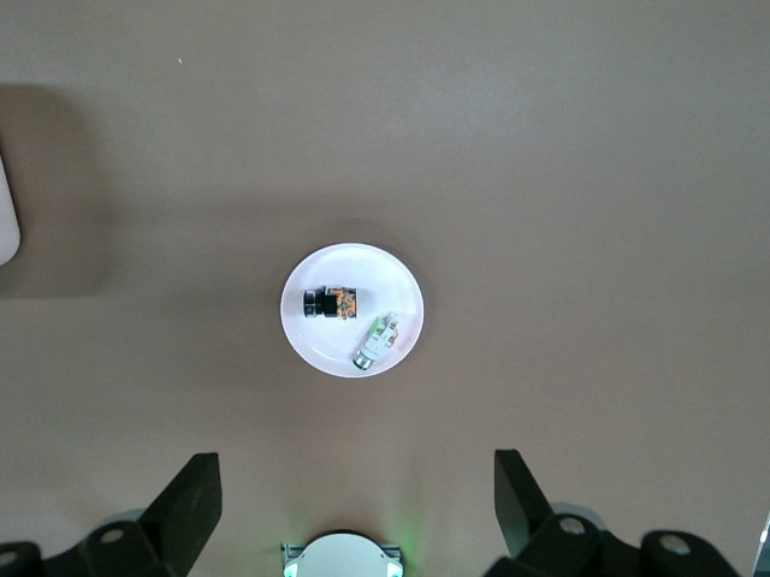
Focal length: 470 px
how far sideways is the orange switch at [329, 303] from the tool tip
59 millimeters left
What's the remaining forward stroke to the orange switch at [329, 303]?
427 millimeters
